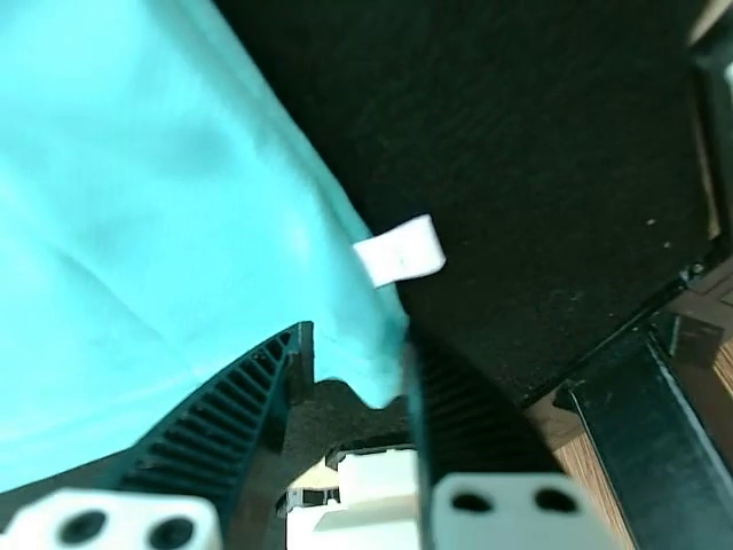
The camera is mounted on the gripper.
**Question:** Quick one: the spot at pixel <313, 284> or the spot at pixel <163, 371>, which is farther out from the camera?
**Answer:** The farther one is the spot at pixel <163, 371>.

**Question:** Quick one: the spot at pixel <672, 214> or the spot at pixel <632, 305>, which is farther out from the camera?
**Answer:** The farther one is the spot at pixel <632, 305>.

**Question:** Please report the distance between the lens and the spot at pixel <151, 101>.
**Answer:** Its depth is about 90 mm.

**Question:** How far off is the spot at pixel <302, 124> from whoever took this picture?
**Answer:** Depth: 103 mm.

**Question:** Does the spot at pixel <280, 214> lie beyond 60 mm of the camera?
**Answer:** Yes.

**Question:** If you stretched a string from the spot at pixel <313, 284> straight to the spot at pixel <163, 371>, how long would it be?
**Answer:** That's roughly 53 mm.

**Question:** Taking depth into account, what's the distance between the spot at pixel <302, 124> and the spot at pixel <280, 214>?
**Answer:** That's roughly 19 mm.

